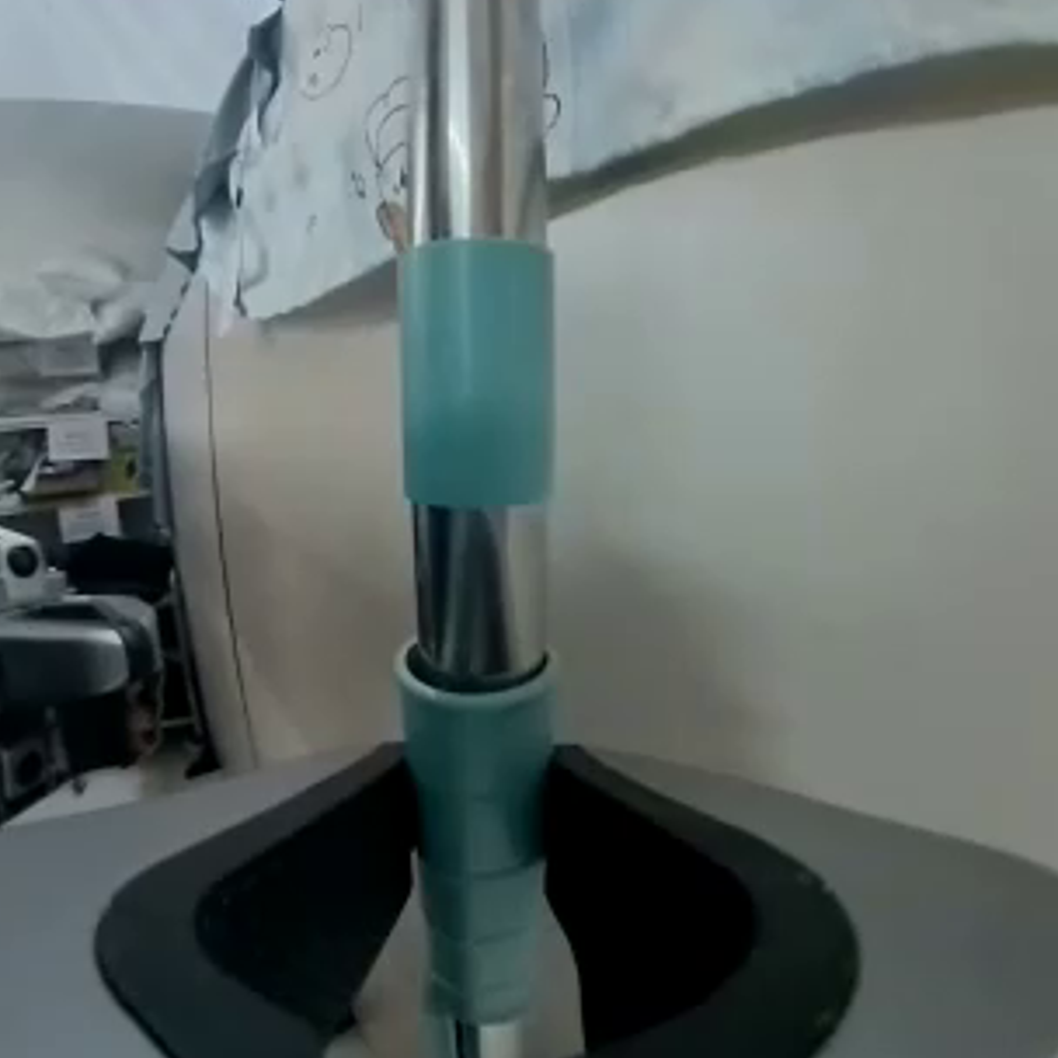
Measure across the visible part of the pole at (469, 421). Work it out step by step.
Actual size ≈ 2.7 cm
Opposite edges: (405, 421), (551, 421)
Size in pixels = 551 − 405 = 146 px
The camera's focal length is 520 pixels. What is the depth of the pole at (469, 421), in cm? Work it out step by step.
Depth = focal length × actual size / size in pixels = 520 × 2.7 / 146 = 9.6 cm
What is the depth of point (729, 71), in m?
0.12
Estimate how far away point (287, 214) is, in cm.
39.0
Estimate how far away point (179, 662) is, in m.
1.88
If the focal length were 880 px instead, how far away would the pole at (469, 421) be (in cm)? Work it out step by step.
Depth = focal length × actual size / size in pixels = 880 × 2.7 / 146 = 16.3 cm
